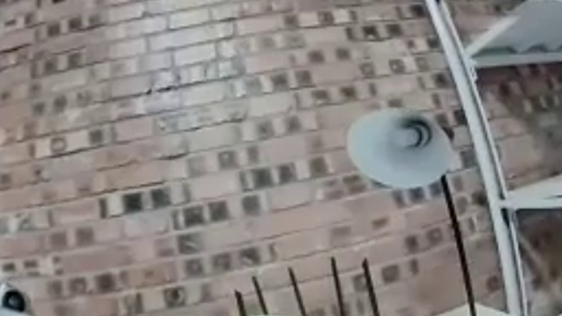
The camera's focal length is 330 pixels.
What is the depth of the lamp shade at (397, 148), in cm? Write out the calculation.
Real size ≈ 16.4 cm
Edges: (347, 148), (451, 148)
Size in pixels = 451 − 347 = 104 px
Depth = focal length × real size / size in pixels = 330 × 16.4 / 104 = 52.0 cm
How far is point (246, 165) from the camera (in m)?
0.860
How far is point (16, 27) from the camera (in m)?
0.887
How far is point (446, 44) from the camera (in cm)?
91.5
